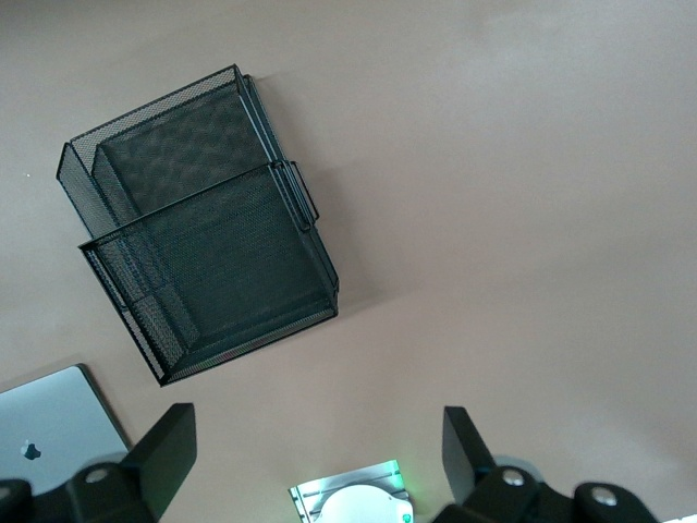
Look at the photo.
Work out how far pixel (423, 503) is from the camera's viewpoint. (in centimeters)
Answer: 75.6 centimeters.
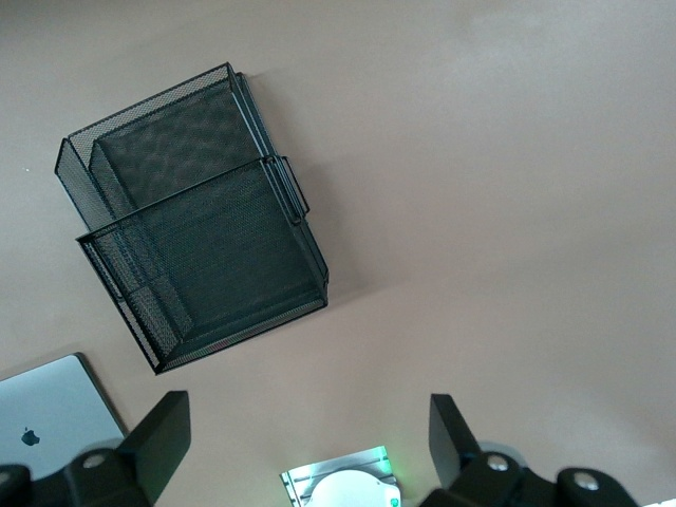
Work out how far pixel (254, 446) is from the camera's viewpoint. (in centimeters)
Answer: 73.3 centimeters.
